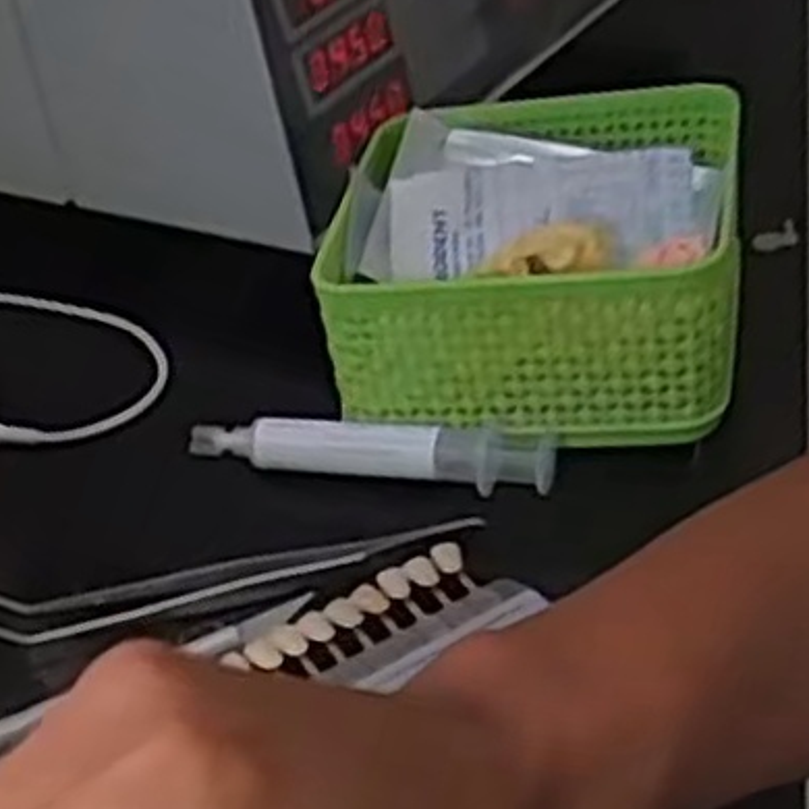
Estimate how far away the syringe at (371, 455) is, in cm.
48.7
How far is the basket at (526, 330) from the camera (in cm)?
50.3
